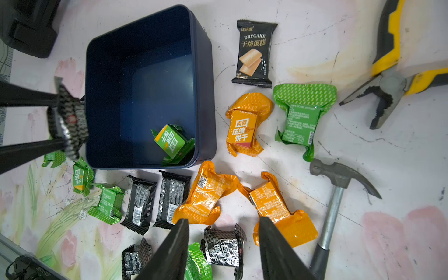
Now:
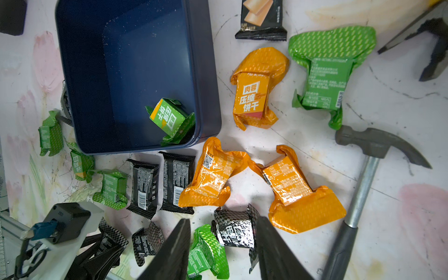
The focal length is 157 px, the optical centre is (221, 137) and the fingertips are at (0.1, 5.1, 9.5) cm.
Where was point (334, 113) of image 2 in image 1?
[307, 148]
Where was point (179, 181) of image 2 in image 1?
[174, 199]
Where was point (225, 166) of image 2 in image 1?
[217, 187]
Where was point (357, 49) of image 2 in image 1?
[323, 101]
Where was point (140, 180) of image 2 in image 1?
[138, 196]
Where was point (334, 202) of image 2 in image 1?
[308, 225]
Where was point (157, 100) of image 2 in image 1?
[162, 125]
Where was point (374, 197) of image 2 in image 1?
[342, 222]
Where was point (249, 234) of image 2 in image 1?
[235, 253]
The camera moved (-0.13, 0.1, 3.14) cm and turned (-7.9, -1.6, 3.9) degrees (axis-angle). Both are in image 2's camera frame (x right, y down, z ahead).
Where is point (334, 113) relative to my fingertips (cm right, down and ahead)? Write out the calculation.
Match in image 1: (307, 148)
Lens distortion: small
Corrected for the turn = (307, 148) rotated by (7.9, 1.6, -3.9) degrees = (313, 120)
Parallax in x = 313 - 334 = -21 px
Pixels from centre = 313 - 221 = 92 px
Depth = (focal length × move right - pixels from centre × move ahead) / parallax = (157 × (-0.13) - 92 × 3.14) / (-21) = (-20.41 - 288.88) / (-21) = -309.29 / (-21) = 14.7 cm
Right of the camera = (x - centre x) × depth / focal length = (334 - 221) × 14.7 / 157 = 10.6 cm
Down from the camera = (y - centre y) × depth / focal length = (113 - 137) × 14.7 / 157 = -2.2 cm
From the fingertips = (right, down, depth) - fingertips = (10.6, -2.2, 14.7) - (0.1, 5.1, 9.5) = (10.5, -7.3, 5.2) cm
Between the fingers? no
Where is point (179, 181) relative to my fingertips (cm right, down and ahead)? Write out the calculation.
Match in image 1: (174, 199)
Lens distortion: small
Corrected for the turn = (174, 199) rotated by (7.9, 1.6, -3.9) degrees = (184, 177)
Parallax in x = 184 - 179 = 5 px, too small to triangulate
Depth ≈ 21.1 cm
Right of the camera ≈ -5.6 cm
Down from the camera ≈ 5.4 cm
From the fingertips = (right, down, depth) - fingertips = (-5.6, 5.4, 21.1) - (0.1, 5.1, 9.5) = (-5.7, 0.3, 11.6) cm
Between the fingers? no
